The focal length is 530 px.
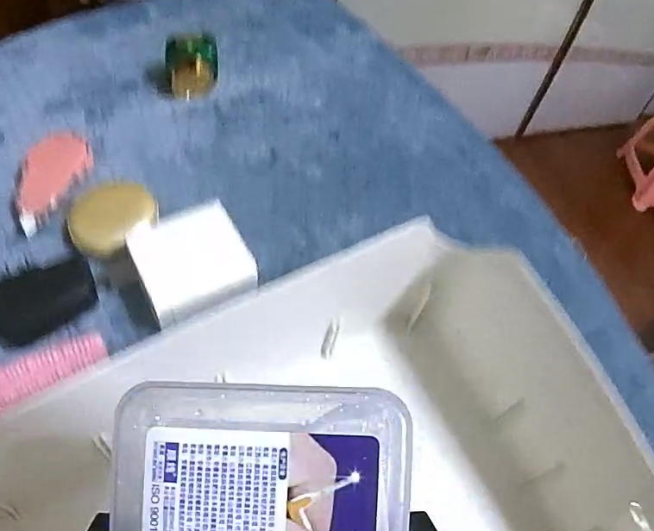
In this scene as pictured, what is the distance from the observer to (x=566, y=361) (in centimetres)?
20.7

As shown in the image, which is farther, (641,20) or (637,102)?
(637,102)

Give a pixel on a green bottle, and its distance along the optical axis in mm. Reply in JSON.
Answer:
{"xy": [191, 62], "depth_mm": 355}

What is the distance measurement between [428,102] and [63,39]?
1.037 feet

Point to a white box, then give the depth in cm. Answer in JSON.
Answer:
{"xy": [191, 273], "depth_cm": 25.2}

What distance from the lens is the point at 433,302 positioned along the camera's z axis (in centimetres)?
26.8

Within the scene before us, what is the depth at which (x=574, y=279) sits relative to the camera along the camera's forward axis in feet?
1.097

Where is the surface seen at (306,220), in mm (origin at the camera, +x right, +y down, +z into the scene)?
(-12, -27, 319)

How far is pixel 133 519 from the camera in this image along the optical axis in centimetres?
8.5

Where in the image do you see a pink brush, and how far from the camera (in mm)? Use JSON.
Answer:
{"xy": [53, 174], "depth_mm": 296}

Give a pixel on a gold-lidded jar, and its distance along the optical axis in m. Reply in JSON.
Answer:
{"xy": [114, 221], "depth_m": 0.280}

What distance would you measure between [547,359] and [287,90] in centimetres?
27.5

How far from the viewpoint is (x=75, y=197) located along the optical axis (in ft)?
0.995

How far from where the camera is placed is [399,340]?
0.281 meters

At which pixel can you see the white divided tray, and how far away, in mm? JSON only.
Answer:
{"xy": [498, 346], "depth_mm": 242}

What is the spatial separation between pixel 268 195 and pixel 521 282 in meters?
0.168

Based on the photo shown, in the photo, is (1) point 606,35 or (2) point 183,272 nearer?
(2) point 183,272

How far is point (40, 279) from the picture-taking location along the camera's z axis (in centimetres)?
24.6

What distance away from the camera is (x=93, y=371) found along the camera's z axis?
0.519 ft

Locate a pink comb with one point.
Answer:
(28,385)

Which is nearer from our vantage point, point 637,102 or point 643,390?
point 643,390

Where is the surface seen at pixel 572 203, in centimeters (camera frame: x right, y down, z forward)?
(70.7, -21.1, 142.1)

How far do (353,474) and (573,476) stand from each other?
17.8 cm
